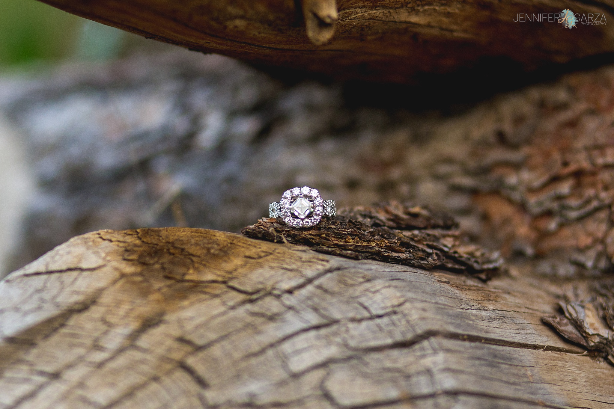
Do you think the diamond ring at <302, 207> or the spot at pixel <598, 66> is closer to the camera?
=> the diamond ring at <302, 207>
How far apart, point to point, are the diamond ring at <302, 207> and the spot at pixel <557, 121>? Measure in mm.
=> 116 mm
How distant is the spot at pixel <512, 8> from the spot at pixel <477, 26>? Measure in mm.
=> 11 mm
